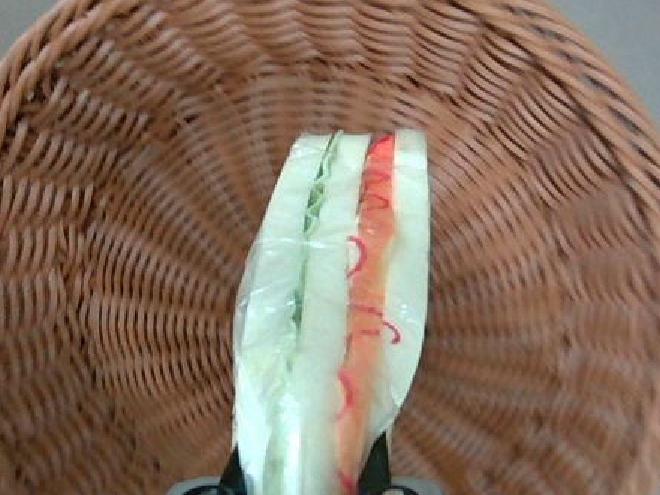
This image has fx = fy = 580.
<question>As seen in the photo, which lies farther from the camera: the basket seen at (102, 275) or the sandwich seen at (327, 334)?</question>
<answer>basket</answer>
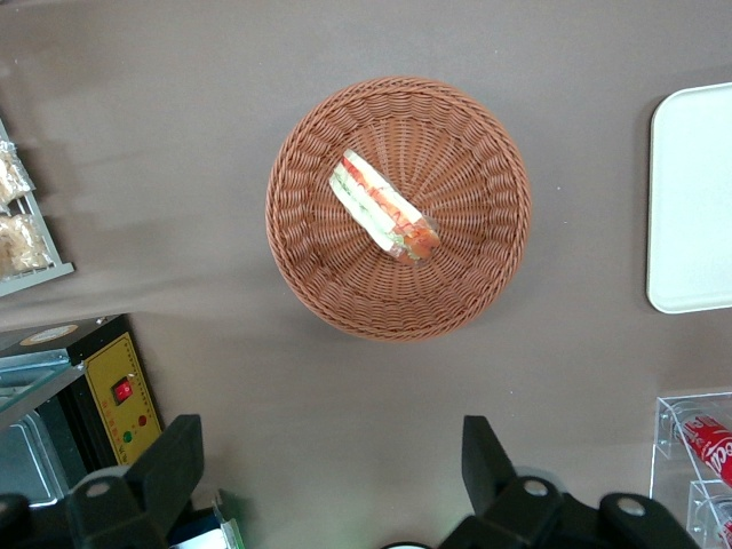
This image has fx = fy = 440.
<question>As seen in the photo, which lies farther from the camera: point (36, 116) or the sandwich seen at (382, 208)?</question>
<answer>point (36, 116)</answer>
